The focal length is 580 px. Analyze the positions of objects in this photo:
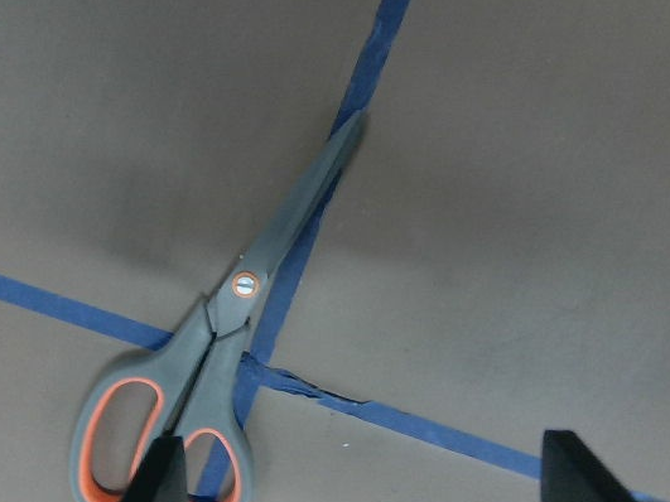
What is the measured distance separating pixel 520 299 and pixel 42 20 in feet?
0.72

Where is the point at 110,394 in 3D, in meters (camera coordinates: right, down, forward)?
(-0.092, 0.059, 0.239)

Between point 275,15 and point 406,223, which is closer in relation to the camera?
point 275,15

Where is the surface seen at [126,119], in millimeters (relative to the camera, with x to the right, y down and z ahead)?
(-81, -51, 223)

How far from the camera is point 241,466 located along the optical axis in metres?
0.25

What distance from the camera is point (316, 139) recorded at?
229 millimetres

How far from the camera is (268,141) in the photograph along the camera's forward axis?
228mm

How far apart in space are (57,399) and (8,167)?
3.87 inches

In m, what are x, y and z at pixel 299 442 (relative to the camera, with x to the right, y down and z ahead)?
(-0.015, 0.083, 0.256)

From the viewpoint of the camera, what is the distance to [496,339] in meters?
0.25

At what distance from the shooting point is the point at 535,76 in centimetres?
23.0

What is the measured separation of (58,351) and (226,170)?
103 mm

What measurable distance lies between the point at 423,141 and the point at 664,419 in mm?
166

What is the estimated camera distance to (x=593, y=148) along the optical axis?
23.8cm

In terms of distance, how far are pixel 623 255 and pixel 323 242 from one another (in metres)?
0.13

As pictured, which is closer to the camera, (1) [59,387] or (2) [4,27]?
(2) [4,27]

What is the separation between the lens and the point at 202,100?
0.22 meters

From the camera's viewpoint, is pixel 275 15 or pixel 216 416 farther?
pixel 216 416

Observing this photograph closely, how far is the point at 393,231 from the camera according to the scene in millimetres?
239

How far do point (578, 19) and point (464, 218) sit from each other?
88mm

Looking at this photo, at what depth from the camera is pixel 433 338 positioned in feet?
0.82
